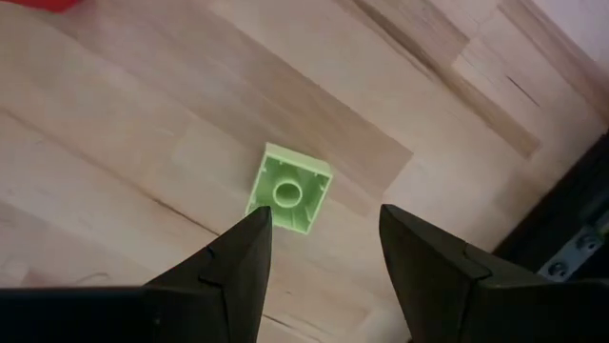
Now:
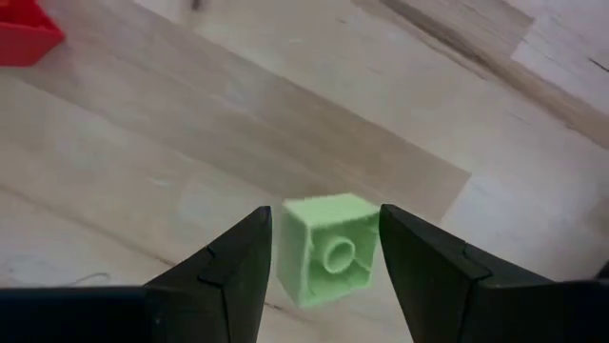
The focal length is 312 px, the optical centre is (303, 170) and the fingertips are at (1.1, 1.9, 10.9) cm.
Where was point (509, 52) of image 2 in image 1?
[450, 62]
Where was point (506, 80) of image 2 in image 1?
[446, 82]
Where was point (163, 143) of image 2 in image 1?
[167, 96]
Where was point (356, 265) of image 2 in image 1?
[304, 212]
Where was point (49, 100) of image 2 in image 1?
[69, 45]
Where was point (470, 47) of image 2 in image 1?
[423, 53]
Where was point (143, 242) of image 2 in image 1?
[139, 182]
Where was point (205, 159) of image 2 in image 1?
[200, 114]
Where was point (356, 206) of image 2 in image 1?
[319, 164]
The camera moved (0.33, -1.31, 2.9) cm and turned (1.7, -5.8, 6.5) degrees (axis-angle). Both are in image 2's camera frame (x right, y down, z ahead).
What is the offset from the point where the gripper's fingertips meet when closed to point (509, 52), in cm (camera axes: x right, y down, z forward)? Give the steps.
In image 1: (450, 62)
Lens distortion: small
Without the rotation = (450, 62) rotated by (-1.7, 5.8, -6.5) degrees = (475, 48)
Disparity in x = 475 − 509 = -34 px
Pixels from centre = 475 − 303 = 172 px
Depth = (focal length × move right − pixels from centre × move ahead) ÷ disparity = (312 × 0.33 − 172 × 2.9) ÷ (-34) = (102.96 − 498.8) ÷ (-34) = -395.84 ÷ (-34) = 11.6 cm
Right of the camera = (x − centre x) × depth ÷ focal length = (509 − 303) × 11.6 ÷ 312 = 7.7 cm
Down from the camera = (y − centre y) × depth ÷ focal length = (52 − 170) × 11.6 ÷ 312 = -4.4 cm
From the fingertips = (right, down, depth) − fingertips = (7.7, -4.4, 11.6) − (1.1, 1.9, 10.9) = (6.6, -6.3, 0.7) cm
Between the fingers? no
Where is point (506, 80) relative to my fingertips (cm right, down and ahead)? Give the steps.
In image 1: (446, 82)
Lens distortion: small
Without the rotation = (446, 82) rotated by (-1.7, 5.8, -6.5) degrees = (474, 70)
Disparity in x = 474 − 506 = -32 px
Pixels from centre = 474 − 303 = 171 px
Depth = (focal length × move right − pixels from centre × move ahead) ÷ disparity = (312 × 0.33 − 171 × 2.9) ÷ (-32) = (102.96 − 495.9) ÷ (-32) = -392.94 ÷ (-32) = 12.3 cm
Right of the camera = (x − centre x) × depth ÷ focal length = (506 − 303) × 12.3 ÷ 312 = 8.0 cm
Down from the camera = (y − centre y) × depth ÷ focal length = (80 − 170) × 12.3 ÷ 312 = -3.5 cm
From the fingertips = (right, down, depth) − fingertips = (8.0, -3.5, 12.3) − (1.1, 1.9, 10.9) = (6.9, -5.4, 1.4) cm
Between the fingers? no
